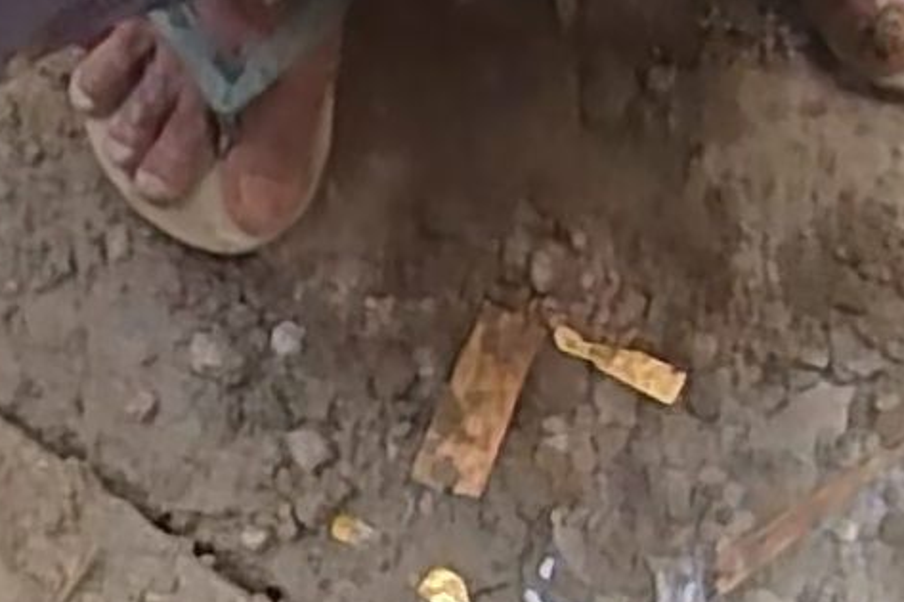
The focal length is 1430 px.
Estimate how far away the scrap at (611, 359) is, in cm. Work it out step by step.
Endpoints: (551, 327), (684, 394)
Actual size ≈ 6.2 cm
Size in pixels = sqrt((684 - 551)^2 + (394 - 327)^2) = 149 px
Depth = focal length * actual size / size in pixels = 1430 * 6.2 / 149 = 59.5 cm
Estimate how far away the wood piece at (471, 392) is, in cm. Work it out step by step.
Endpoints: (517, 310), (443, 493)
Actual size ≈ 8.3 cm
Size in pixels = sqrt((517 - 443)^2 + (493 - 310)^2) = 197 px
Depth = focal length * actual size / size in pixels = 1430 * 8.3 / 197 = 60.2 cm
